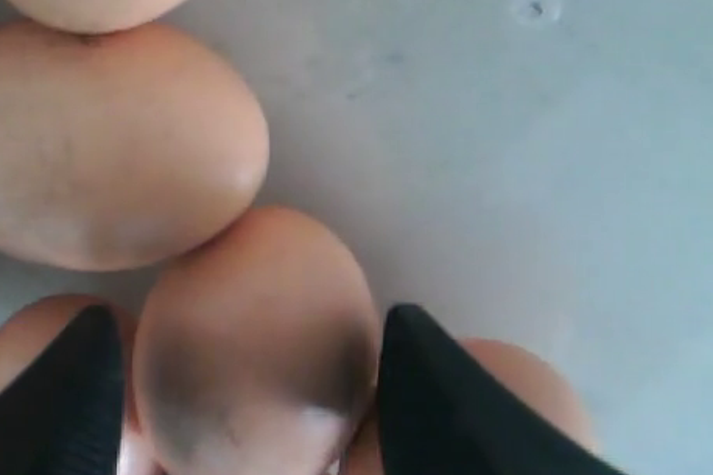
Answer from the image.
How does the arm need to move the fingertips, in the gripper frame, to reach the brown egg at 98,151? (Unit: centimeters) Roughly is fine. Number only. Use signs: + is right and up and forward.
(-2, 4, 0)
